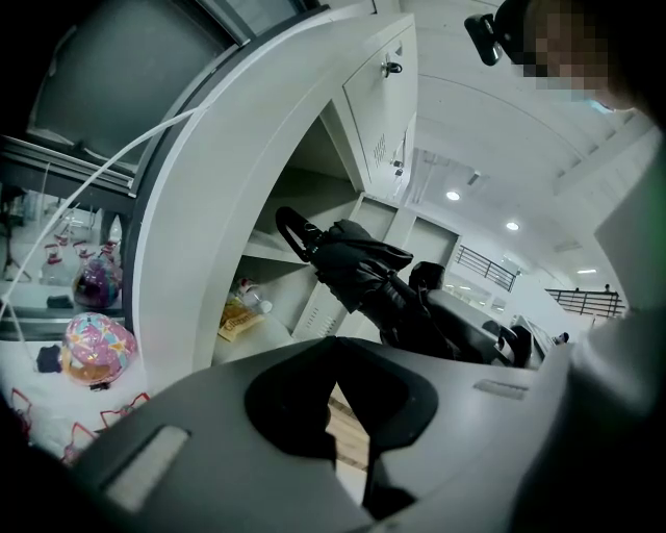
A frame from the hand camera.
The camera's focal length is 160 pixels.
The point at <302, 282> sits 416 millimeters from the camera.
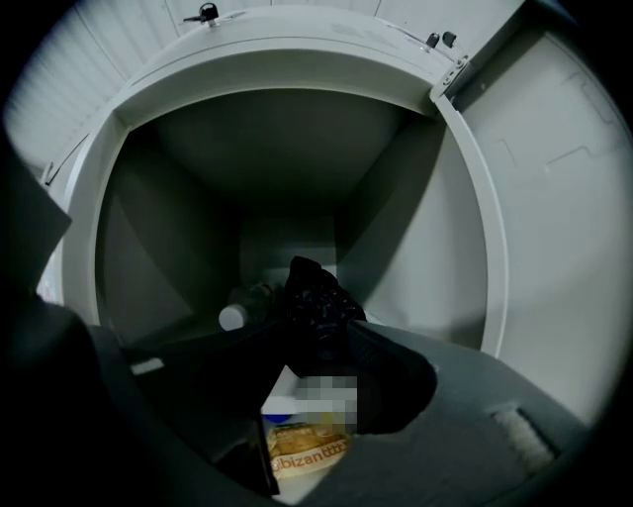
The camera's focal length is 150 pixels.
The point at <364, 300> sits 256 millimeters from the camera.
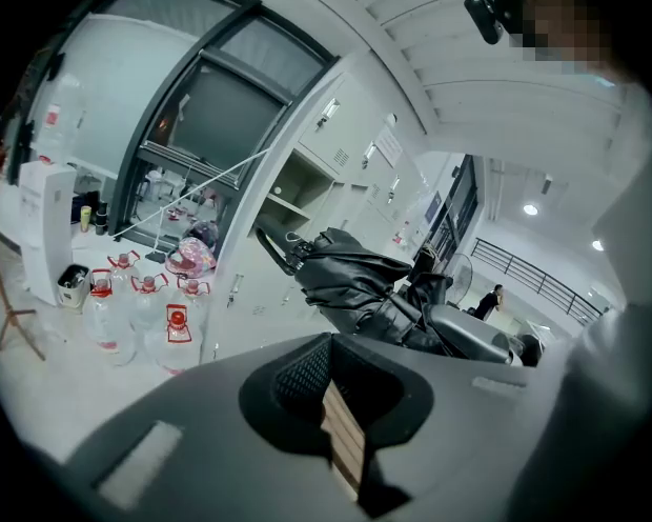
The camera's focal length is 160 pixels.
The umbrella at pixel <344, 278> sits 136 millimeters from the camera.
